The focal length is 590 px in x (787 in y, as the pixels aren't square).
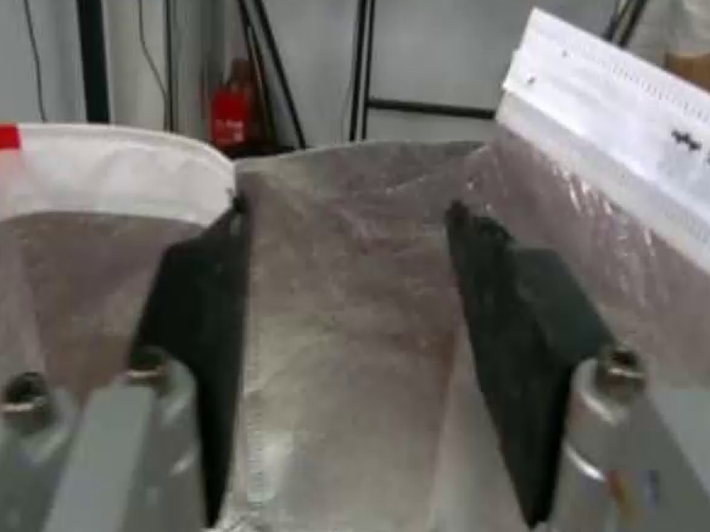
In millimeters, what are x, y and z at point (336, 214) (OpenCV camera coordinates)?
(-8, -15, 235)

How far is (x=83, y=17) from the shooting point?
45.69 inches

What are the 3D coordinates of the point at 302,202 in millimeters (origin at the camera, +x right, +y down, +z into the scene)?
(-21, -18, 228)

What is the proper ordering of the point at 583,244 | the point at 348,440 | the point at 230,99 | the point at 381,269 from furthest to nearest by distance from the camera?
the point at 230,99 > the point at 348,440 > the point at 381,269 > the point at 583,244

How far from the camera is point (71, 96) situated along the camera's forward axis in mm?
1198

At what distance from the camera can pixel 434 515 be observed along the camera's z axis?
11.95 inches

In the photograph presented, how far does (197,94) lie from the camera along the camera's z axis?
2.106 metres

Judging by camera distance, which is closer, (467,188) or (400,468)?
(467,188)

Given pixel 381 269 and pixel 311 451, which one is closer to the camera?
pixel 381 269

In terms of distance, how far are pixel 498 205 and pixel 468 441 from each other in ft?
0.324

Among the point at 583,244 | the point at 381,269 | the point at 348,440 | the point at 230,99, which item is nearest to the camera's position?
the point at 583,244

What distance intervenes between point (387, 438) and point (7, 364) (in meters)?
0.178

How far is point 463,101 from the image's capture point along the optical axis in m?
2.841

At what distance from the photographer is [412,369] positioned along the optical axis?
28.6 centimetres

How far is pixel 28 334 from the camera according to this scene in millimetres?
248

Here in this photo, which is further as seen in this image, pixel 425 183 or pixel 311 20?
pixel 311 20

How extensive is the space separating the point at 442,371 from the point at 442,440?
0.097 feet

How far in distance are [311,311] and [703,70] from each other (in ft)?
5.511

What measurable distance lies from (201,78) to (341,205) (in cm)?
207.0

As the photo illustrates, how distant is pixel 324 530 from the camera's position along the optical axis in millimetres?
299

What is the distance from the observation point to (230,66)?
2.672 m

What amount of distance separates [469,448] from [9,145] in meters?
0.222

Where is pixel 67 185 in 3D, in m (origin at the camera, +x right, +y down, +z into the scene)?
(-0.117, -0.024, 0.231)
